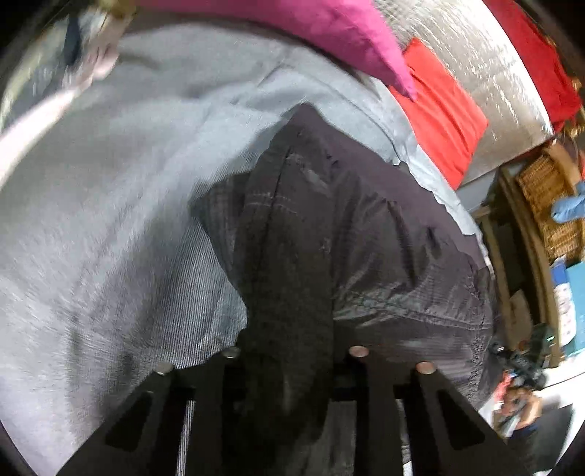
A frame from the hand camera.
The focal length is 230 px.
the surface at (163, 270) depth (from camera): 4.5 in
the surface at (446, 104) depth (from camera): 16.6 in
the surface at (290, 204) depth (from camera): 4.7 in
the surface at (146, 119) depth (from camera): 5.4 in
